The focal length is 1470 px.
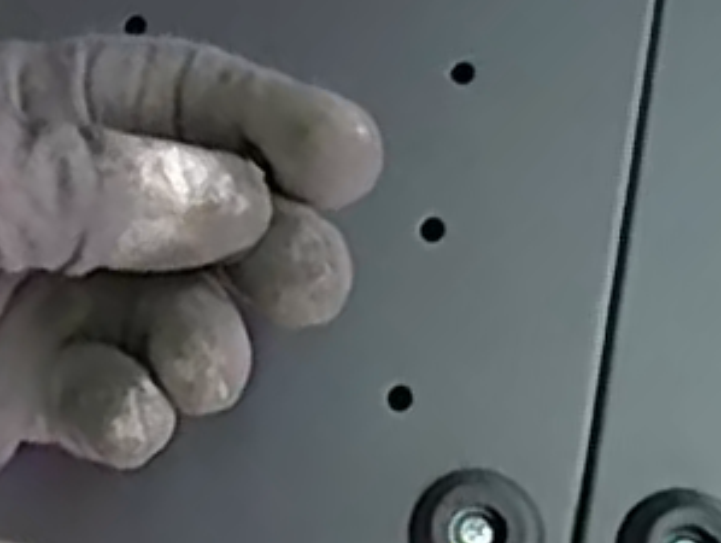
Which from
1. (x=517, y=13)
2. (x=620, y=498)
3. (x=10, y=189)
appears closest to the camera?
(x=10, y=189)

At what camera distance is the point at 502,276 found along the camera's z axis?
31.3cm

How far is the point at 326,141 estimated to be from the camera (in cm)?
25.6

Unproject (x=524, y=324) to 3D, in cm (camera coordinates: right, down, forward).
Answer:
(3.4, 1.1, 30.9)

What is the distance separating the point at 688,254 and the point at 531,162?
0.038m

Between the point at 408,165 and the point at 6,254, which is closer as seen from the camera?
the point at 6,254

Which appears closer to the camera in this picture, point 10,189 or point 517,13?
point 10,189

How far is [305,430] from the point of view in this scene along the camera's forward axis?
30.8cm

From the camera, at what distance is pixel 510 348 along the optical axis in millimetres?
308

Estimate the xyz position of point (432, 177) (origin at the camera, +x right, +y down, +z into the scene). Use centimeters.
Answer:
(1.6, -2.1, 32.1)

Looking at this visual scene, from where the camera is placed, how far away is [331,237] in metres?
0.256

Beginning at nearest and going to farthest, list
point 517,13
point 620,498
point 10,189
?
point 10,189 → point 620,498 → point 517,13

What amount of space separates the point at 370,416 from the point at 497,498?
1.32 inches

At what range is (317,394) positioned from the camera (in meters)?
0.309

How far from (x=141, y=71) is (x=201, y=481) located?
0.090m

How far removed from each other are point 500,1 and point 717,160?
60 millimetres

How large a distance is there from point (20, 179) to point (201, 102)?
4.2cm

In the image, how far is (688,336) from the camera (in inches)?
12.24

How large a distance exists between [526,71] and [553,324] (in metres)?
0.058

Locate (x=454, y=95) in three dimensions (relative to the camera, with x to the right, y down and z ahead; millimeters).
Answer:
(21, -39, 325)

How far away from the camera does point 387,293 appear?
313 mm

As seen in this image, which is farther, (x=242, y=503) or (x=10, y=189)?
(x=242, y=503)

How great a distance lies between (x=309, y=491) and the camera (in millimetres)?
307
